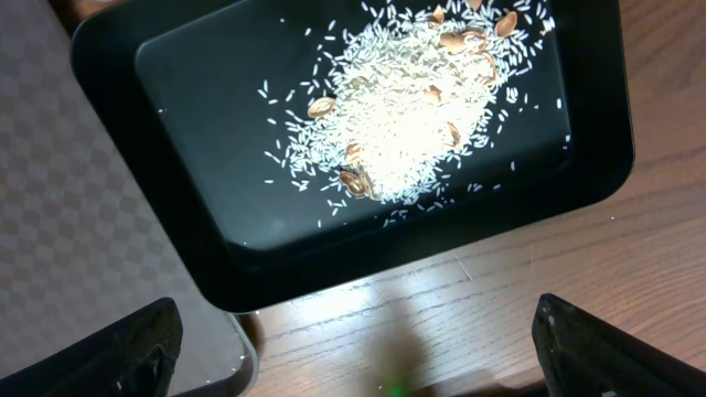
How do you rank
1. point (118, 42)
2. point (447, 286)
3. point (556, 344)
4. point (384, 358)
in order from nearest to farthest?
point (556, 344) → point (118, 42) → point (447, 286) → point (384, 358)

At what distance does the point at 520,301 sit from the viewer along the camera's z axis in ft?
0.92

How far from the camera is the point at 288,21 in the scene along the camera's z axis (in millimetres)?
212

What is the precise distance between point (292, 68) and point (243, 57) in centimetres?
3.1

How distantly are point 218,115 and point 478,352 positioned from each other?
273 mm

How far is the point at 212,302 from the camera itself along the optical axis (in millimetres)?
228

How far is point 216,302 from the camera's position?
0.754 ft

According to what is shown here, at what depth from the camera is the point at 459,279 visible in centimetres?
27.4

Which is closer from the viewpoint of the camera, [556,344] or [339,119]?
[556,344]

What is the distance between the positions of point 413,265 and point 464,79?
135 mm

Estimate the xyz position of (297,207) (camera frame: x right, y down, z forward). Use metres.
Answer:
(-0.037, 0.008, 0.251)

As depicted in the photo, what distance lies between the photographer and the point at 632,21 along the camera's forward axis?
0.705 ft

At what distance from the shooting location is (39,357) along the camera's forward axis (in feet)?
0.96

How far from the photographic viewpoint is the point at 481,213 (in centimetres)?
24.1

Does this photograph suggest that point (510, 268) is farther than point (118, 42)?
Yes

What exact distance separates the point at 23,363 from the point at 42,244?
11.9 cm

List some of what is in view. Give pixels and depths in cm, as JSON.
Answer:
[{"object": "black tray", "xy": [210, 189], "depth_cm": 24.7}]

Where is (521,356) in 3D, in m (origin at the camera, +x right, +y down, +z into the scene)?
(0.144, 0.135, 0.299)
